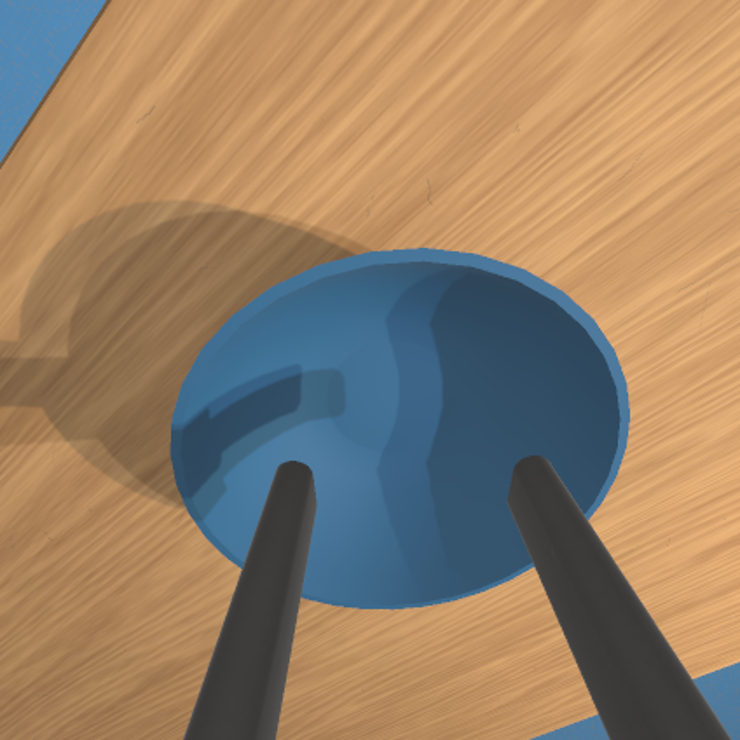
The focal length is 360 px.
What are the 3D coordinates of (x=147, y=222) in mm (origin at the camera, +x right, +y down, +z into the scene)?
(-77, -51, 128)

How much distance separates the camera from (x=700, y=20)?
108 millimetres

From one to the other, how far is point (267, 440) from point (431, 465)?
0.078 metres

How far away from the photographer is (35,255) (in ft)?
0.434

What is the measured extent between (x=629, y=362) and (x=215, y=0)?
19.6cm

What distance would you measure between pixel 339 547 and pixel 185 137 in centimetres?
16.4

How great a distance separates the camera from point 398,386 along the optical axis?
156 mm

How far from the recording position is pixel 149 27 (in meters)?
0.106

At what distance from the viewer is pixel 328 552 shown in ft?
0.509

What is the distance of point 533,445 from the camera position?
5.75 inches

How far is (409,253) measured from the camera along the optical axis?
84 mm

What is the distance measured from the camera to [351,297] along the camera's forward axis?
0.400ft

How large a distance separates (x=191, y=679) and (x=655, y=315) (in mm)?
379

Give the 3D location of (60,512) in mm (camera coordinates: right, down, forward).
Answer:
(-158, 73, 188)

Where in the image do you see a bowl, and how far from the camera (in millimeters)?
[400,419], 164 millimeters
